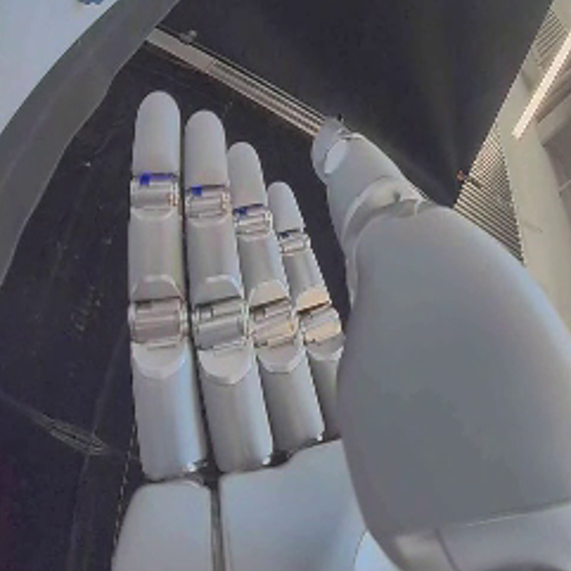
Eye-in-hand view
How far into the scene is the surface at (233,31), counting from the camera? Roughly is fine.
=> About 0.94 metres.
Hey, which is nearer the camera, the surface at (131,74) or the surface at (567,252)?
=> The surface at (131,74).
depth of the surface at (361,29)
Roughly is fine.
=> About 0.95 metres.
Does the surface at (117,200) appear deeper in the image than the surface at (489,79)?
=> No.
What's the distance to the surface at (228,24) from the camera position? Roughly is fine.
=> About 0.93 metres.
